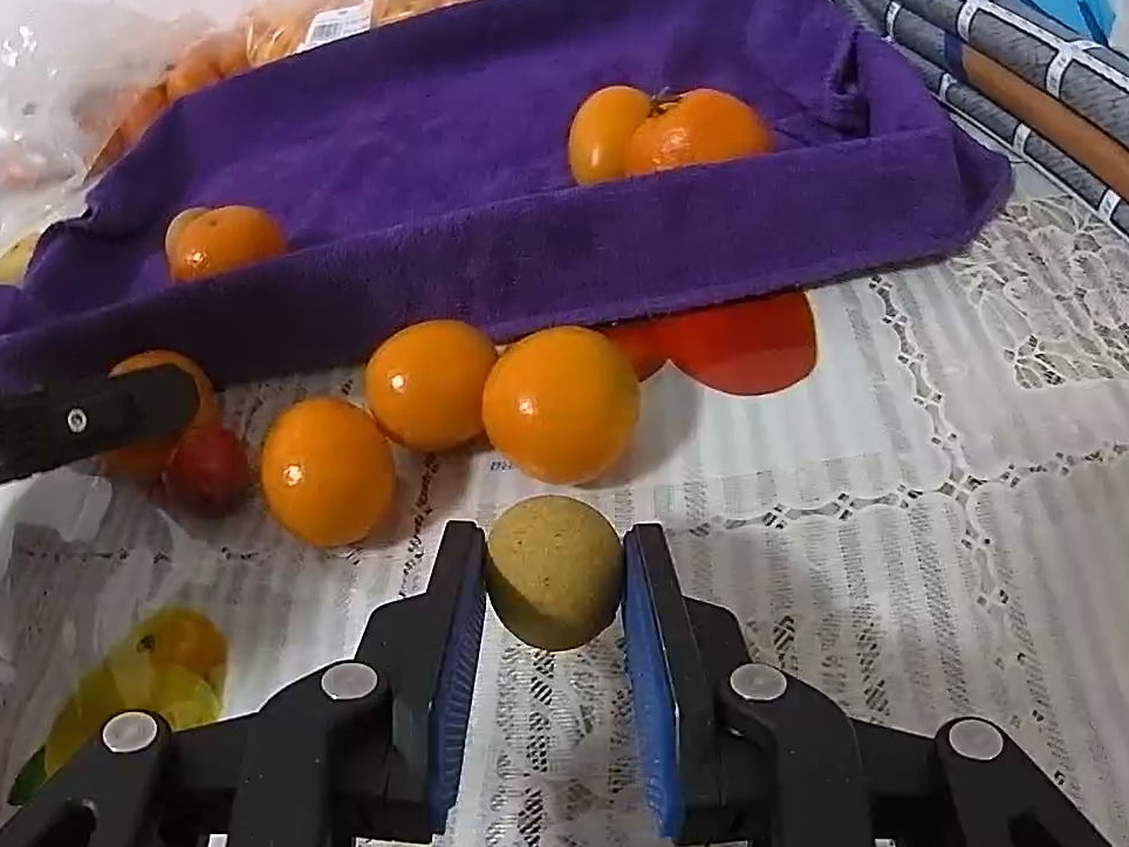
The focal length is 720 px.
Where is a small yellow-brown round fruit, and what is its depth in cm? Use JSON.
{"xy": [553, 587], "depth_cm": 10.7}
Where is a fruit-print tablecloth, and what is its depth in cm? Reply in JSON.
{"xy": [951, 620], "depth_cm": 11.7}
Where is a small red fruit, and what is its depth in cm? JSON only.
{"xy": [210, 473], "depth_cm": 17.2}
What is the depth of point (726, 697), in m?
0.07
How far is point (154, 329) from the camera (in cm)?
19.9
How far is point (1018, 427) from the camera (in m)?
0.14
